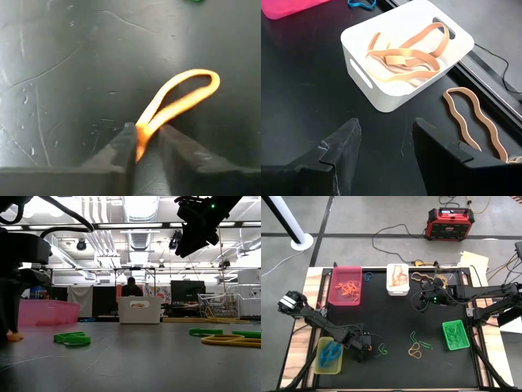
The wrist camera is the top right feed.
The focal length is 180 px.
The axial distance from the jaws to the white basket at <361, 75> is 7 in.
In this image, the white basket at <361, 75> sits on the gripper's left.
